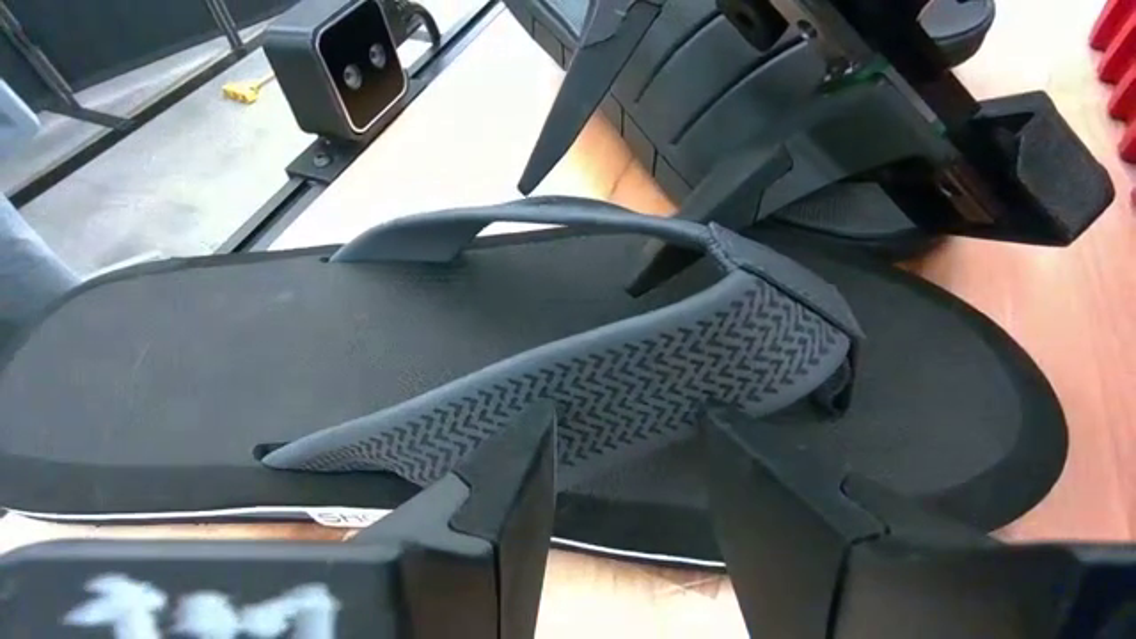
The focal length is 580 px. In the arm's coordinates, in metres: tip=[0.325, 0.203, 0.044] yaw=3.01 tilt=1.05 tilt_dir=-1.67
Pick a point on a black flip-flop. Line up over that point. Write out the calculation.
Black flip-flop: at (531, 384)
Spot straight below the gripper: (622, 467)
Offset right in the picture: about -0.019 m
Offset up in the picture: about 0.011 m
Picture right, in the arm's axes = (cos(yaw), sin(yaw)) = (cos(3.01), sin(3.01)) = (-0.991, 0.131)
Picture up, in the arm's axes = (-sin(yaw), cos(yaw)) = (-0.131, -0.991)
Move = offset right * picture right + offset up * picture up = -0.019 * (-0.991, 0.131) + 0.011 * (-0.131, -0.991) = (0.017, -0.013) m
Target = tip + move = (0.325, 0.203) + (0.017, -0.013) = (0.342, 0.190) m
Distance to move = sqrt(0.017^2 + (-0.013)^2) = 0.021 m
Lined up to begin with (within 0.02 m)? 0.021 >= 0.02, so no
